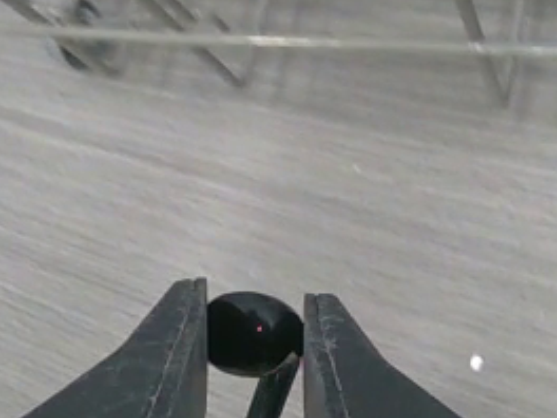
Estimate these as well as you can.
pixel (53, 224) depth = 40.6 centimetres
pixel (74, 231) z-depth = 40.0 centimetres
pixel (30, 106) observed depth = 43.2 centimetres
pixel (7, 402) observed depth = 38.7 centimetres
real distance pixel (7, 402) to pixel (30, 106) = 15.2 centimetres
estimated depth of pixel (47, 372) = 38.3 centimetres
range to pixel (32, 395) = 38.2 centimetres
